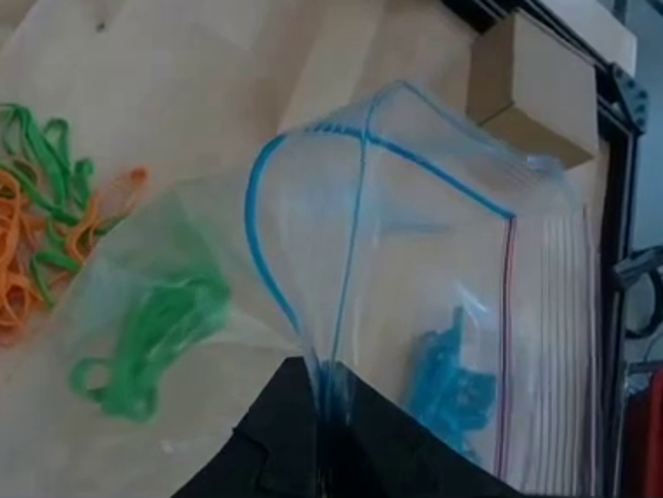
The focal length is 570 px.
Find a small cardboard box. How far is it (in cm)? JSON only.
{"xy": [533, 79], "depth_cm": 47.9}
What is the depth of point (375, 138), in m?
0.45
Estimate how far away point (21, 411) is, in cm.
28.6
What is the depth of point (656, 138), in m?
2.29
